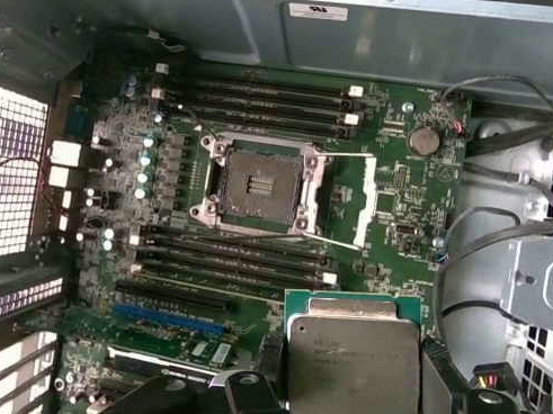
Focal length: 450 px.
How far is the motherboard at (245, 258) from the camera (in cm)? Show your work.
Physical size ≈ 27.8 cm
Endpoints: (67, 239), (432, 279)
Apparent size = √((432 − 67)² + (279 − 239)²) = 367 px
Distance from the camera = focal length × physical size ÷ apparent size = 450 × 27.8 ÷ 367 = 34.1 cm
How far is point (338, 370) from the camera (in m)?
0.138
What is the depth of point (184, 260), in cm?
34.0
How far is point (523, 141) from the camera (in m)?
0.311
